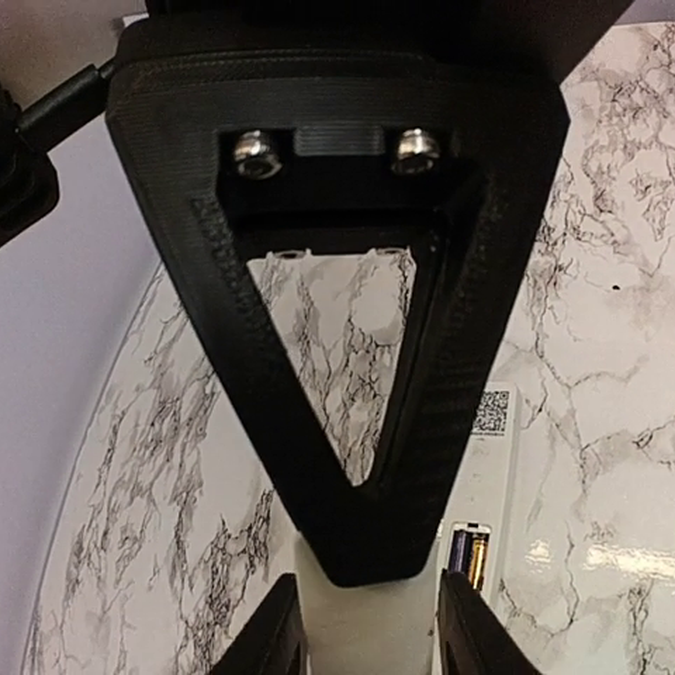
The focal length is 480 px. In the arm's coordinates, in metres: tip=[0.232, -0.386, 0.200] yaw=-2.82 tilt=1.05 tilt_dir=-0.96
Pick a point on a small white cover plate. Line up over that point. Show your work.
Small white cover plate: at (362, 636)
Going straight down, the gripper lands at: (372, 594)
Error right in the image: about 0.004 m
Error up in the image: about -0.009 m
Image right, in the arm's axes = (cos(yaw), sin(yaw)) = (cos(-2.82), sin(-2.82)) = (-0.949, -0.316)
Image up, in the arm's axes = (-sin(yaw), cos(yaw)) = (0.316, -0.949)
Move = error right * image right + error up * image up = 0.004 * (-0.949, -0.316) + (-0.009) * (0.316, -0.949) = (-0.007, 0.007) m
Goal = tip + move = (0.232, -0.386) + (-0.007, 0.007) = (0.225, -0.379) m
Length of the move = sqrt((-0.007)^2 + 0.007^2) = 0.010 m
Lined up before the move (within 0.02 m)? 0.010 < 0.02, so yes
